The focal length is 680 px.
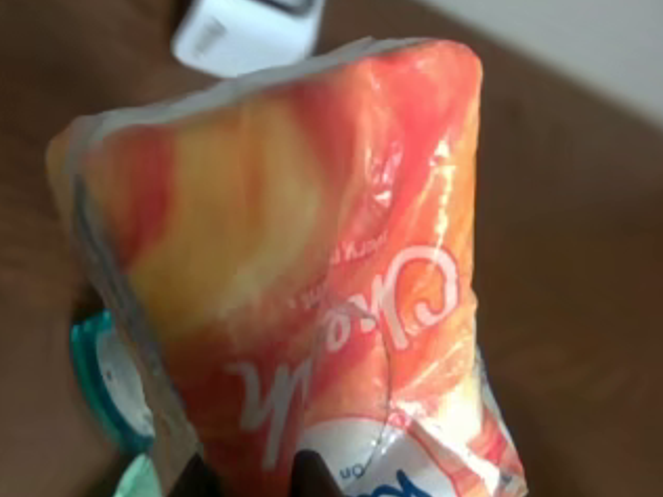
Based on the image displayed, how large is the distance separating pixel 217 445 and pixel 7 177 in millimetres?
346

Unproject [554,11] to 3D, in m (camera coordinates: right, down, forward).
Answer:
(0.205, -0.221, 0.664)

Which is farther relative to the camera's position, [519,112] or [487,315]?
[519,112]

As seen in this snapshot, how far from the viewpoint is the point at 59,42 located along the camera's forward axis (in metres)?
0.415

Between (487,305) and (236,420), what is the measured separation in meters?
0.549

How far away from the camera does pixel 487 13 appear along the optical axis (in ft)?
2.182

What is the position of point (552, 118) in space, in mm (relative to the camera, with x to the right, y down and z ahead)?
(230, -137, 755)

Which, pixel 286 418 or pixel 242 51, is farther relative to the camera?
pixel 242 51

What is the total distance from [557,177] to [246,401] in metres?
0.697

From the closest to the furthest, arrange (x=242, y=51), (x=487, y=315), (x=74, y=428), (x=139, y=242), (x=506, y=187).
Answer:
(x=139, y=242)
(x=74, y=428)
(x=242, y=51)
(x=487, y=315)
(x=506, y=187)

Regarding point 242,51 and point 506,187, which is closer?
point 242,51

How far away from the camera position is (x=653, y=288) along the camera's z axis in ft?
2.609

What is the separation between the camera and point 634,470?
0.685m

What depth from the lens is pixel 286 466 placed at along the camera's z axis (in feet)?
0.279

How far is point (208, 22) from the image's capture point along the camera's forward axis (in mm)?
431

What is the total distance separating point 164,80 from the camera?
0.459 metres

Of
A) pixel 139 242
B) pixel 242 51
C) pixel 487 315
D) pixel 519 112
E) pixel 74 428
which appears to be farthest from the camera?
pixel 519 112

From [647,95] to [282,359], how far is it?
2.679ft

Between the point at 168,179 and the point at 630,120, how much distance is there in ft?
2.830

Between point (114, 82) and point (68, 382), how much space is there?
0.196 m

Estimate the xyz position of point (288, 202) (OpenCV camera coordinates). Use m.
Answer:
(-0.006, -0.006, 0.085)

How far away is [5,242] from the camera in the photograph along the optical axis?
1.196 feet

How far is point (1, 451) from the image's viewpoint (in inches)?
13.27
